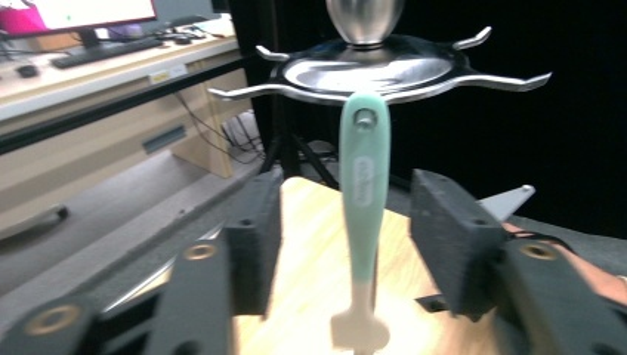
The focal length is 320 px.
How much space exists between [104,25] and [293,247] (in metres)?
1.573

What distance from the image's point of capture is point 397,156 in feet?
5.054

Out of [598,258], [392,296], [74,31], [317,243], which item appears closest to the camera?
[392,296]

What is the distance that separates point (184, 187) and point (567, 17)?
1859 millimetres

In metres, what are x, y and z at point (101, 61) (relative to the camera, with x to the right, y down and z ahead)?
(-0.933, -0.511, 1.398)

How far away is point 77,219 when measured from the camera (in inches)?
67.94

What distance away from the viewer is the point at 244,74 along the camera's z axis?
5.987 feet

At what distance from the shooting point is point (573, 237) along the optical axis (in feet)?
3.733

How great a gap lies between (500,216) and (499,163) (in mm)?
1024

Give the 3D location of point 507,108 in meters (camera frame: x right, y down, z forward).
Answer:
(0.677, -0.241, 1.112)

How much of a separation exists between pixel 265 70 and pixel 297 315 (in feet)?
4.523

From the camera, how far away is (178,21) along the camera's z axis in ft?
6.563

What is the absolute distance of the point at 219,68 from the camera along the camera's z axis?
4.267 feet

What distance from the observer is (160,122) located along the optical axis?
4.992ft

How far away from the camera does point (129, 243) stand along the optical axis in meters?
1.547

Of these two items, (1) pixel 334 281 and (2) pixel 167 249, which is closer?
(1) pixel 334 281

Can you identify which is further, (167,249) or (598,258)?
(167,249)

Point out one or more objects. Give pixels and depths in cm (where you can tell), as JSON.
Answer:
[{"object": "mint-green spatula", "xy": [363, 184]}, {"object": "wooden desk", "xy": [89, 95], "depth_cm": 122.4}]
